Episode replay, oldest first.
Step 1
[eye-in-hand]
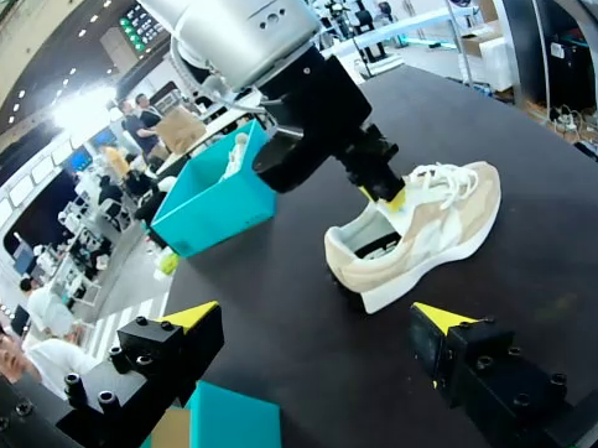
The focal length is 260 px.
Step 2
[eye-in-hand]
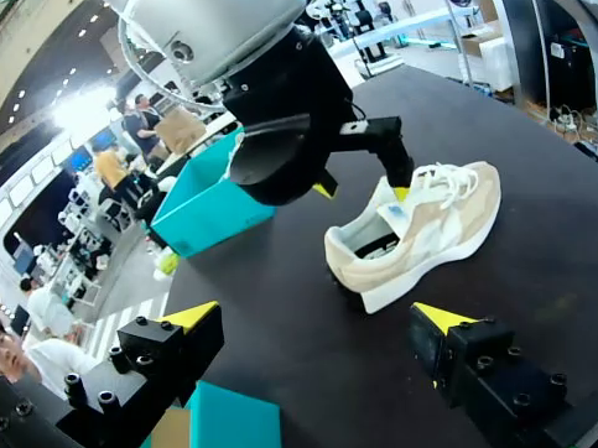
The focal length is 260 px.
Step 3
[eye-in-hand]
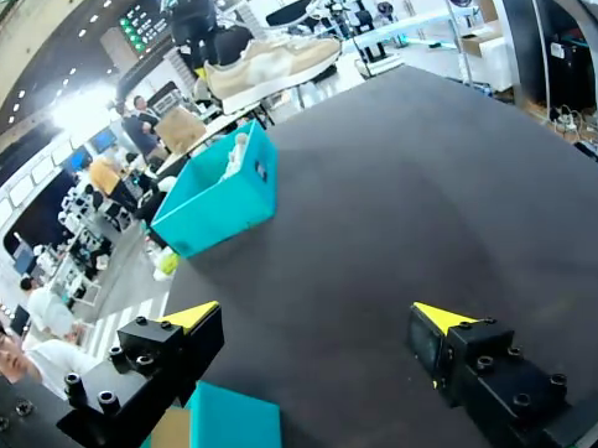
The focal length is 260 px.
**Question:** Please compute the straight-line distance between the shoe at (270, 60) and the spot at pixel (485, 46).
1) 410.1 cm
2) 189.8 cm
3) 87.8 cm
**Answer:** 2

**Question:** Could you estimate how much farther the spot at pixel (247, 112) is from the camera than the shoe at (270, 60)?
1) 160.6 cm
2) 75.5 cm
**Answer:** 1

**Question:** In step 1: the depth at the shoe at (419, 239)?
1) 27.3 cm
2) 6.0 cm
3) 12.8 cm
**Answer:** 1

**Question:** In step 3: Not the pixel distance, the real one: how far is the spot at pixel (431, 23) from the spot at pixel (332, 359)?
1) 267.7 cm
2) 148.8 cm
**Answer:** 1

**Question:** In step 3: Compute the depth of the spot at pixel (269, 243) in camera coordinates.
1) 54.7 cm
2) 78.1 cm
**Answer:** 1

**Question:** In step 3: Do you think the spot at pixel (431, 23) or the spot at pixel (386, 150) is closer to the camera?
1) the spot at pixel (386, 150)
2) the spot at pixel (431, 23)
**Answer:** 1

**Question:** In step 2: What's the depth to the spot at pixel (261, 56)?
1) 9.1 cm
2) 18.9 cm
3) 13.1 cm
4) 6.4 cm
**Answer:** 3

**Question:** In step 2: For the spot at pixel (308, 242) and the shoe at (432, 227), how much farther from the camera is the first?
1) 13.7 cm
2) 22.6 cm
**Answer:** 2

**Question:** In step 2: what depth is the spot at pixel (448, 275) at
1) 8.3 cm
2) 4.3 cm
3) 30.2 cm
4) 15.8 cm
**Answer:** 3

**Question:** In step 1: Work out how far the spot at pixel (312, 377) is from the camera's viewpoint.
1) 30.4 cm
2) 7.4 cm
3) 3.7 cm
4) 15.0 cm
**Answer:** 1

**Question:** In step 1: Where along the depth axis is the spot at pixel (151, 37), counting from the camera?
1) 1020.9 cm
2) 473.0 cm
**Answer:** 2

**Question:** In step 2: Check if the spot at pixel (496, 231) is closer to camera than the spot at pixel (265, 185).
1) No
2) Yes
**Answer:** 1

